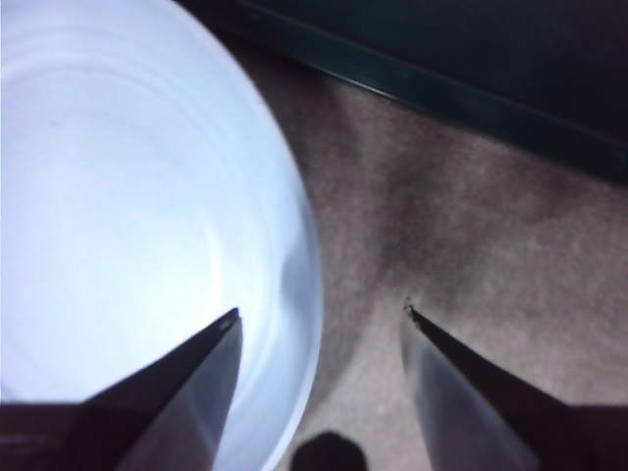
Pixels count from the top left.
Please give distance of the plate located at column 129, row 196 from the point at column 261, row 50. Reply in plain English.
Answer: The direct distance between the plate located at column 129, row 196 and the point at column 261, row 50 works out to 7.1 centimeters.
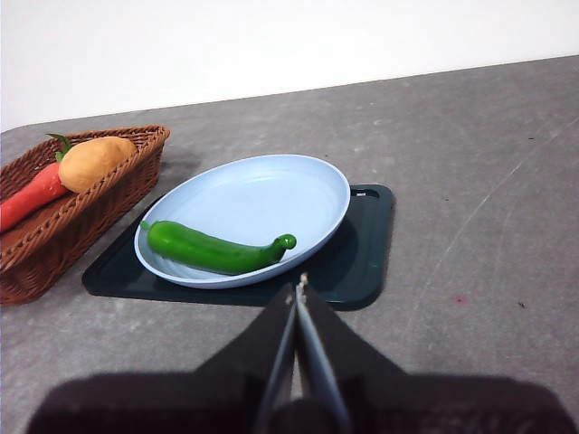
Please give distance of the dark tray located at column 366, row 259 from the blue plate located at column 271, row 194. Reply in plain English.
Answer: The direct distance between the dark tray located at column 366, row 259 and the blue plate located at column 271, row 194 works out to 14.4 centimeters.
